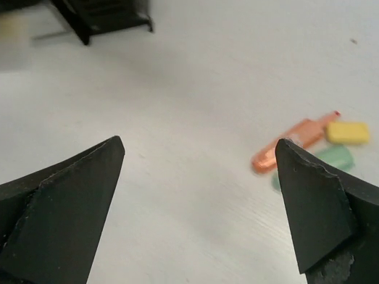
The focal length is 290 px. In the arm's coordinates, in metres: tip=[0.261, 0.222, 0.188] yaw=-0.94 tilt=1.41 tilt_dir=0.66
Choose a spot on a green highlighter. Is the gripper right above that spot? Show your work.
Green highlighter: at (333, 158)
Where the gripper would land: (226, 210)
Gap right in the image ≈ 0.113 m
Gap up in the image ≈ 0.048 m
Image right, in the arm's axes = (cos(yaw), sin(yaw)) = (cos(-0.94), sin(-0.94)) = (0.590, -0.808)
Image up, in the arm's axes = (-sin(yaw), cos(yaw)) = (0.808, 0.590)
Move = gap right × image right + gap up × image up = 0.113 × (0.590, -0.808) + 0.048 × (0.808, 0.590) = (0.105, -0.063) m
New position = tip + move = (0.261, 0.222) + (0.105, -0.063) = (0.366, 0.159) m
Distance to move = √(0.105² + (-0.063)²) = 0.122 m
Lined up (within 0.02 m)? 0.122 ≥ 0.02, so no
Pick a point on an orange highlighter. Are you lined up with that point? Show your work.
Orange highlighter: at (308, 132)
Where the gripper would land: (226, 210)
Gap right in the image ≈ 0.092 m
Gap up in the image ≈ 0.078 m
Image right, in the arm's axes = (cos(yaw), sin(yaw)) = (cos(-0.94), sin(-0.94)) = (0.590, -0.808)
Image up, in the arm's axes = (-sin(yaw), cos(yaw)) = (0.808, 0.590)
Move = gap right × image right + gap up × image up = 0.092 × (0.590, -0.808) + 0.078 × (0.808, 0.590) = (0.117, -0.028) m
New position = tip + move = (0.261, 0.222) + (0.117, -0.028) = (0.378, 0.194) m
Distance to move = √(0.117² + (-0.028)²) = 0.120 m
Lined up (within 0.02 m)? 0.120 ≥ 0.02, so no
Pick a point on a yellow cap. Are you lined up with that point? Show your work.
Yellow cap: at (347, 132)
Where the gripper would land: (226, 210)
Gap right in the image ≈ 0.131 m
Gap up in the image ≈ 0.074 m
Image right, in the arm's axes = (cos(yaw), sin(yaw)) = (cos(-0.94), sin(-0.94)) = (0.590, -0.808)
Image up, in the arm's axes = (-sin(yaw), cos(yaw)) = (0.808, 0.590)
Move = gap right × image right + gap up × image up = 0.131 × (0.590, -0.808) + 0.074 × (0.808, 0.590) = (0.137, -0.062) m
New position = tip + move = (0.261, 0.222) + (0.137, -0.062) = (0.398, 0.160) m
Distance to move = √(0.137² + (-0.062)²) = 0.150 m
Lined up (within 0.02 m)? 0.150 ≥ 0.02, so no
